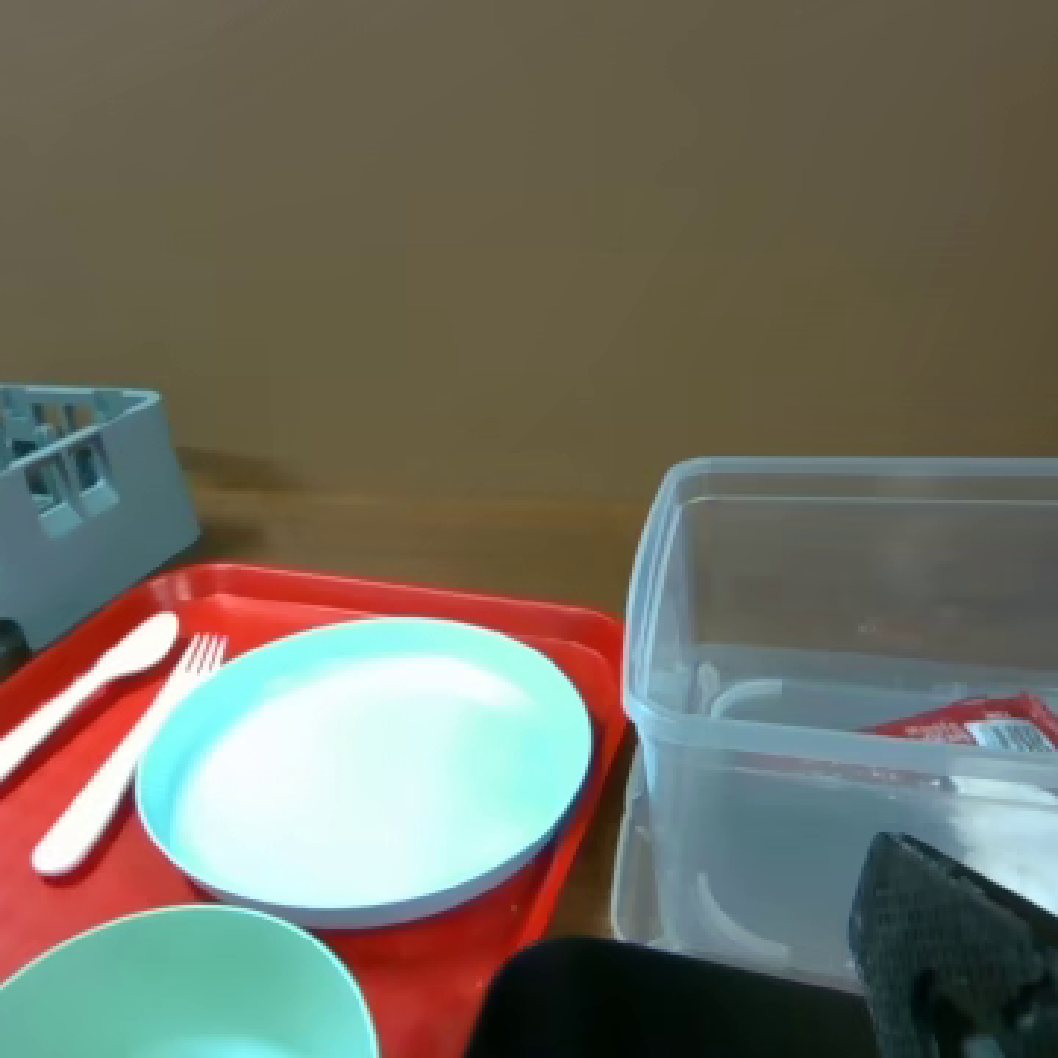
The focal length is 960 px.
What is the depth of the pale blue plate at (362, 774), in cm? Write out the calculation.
Physical size: about 17.9 cm
Edge pixels: (143, 818), (590, 729)
Size in pixels = sqrt((590 - 143)^2 + (818 - 729)^2) = 456 px
Depth = focal length * physical size / size in pixels = 960 * 17.9 / 456 = 37.7 cm
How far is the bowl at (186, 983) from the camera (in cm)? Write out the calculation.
Physical size: about 9.8 cm
Edge pixels: (4, 981), (354, 981)
Size in pixels = 354 - 4 = 350 px
Depth = focal length * physical size / size in pixels = 960 * 9.8 / 350 = 26.9 cm
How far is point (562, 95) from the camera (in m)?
0.525
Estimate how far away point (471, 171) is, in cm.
56.0
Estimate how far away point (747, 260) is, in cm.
52.9
